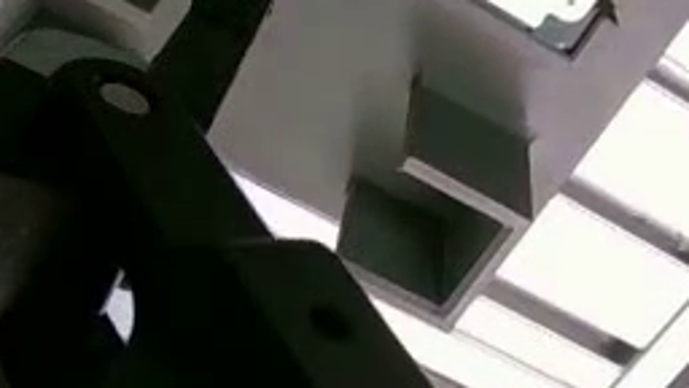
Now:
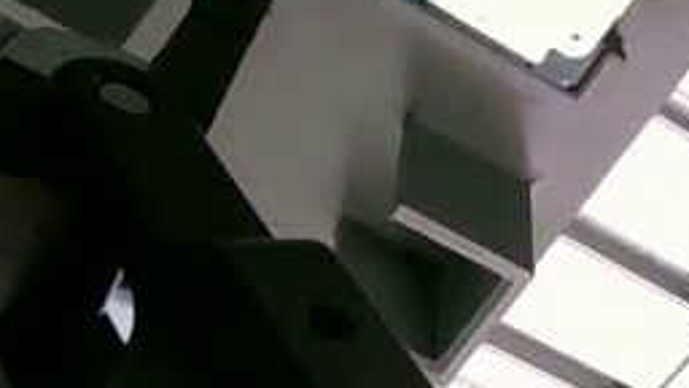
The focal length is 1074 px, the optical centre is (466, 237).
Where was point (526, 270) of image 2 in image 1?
[525, 219]
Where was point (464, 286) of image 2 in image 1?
[466, 236]
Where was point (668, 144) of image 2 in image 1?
[657, 107]
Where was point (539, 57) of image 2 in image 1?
[537, 22]
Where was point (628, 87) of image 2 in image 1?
[619, 51]
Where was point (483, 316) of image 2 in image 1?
[483, 265]
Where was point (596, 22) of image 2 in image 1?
out of view
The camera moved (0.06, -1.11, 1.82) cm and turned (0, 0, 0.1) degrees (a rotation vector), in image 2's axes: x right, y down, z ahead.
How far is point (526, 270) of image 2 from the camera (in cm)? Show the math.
Same point in image 1: (525, 219)
Lens distortion: small
With the camera's turn undone = (525, 219) rotated by (0, 0, -0.1) degrees = (525, 219)
Parallax in y = 219 - 270 = -51 px
Pixels from centre = 219 - 237 = -18 px
Depth = (focal length * move down - pixels from centre * move ahead) / parallax = (1074 * (-1.11) - (-18) * 1.82) / (-51) = (-1192.14 - (-32.76)) / (-51) = -1159.38 / (-51) = 22.7 cm
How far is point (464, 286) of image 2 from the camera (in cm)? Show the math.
Same point in image 1: (466, 236)
Lens distortion: small
With the camera's turn undone = (466, 236) rotated by (0, 0, -0.1) degrees = (466, 236)
Parallax in y = 236 - 286 = -50 px
Pixels from centre = 236 - 237 = -1 px
Depth = (focal length * move down - pixels from centre * move ahead) / parallax = (1074 * (-1.11) - (-1) * 1.82) / (-50) = (-1192.14 - (-1.82)) / (-50) = -1190.32 / (-50) = 23.8 cm
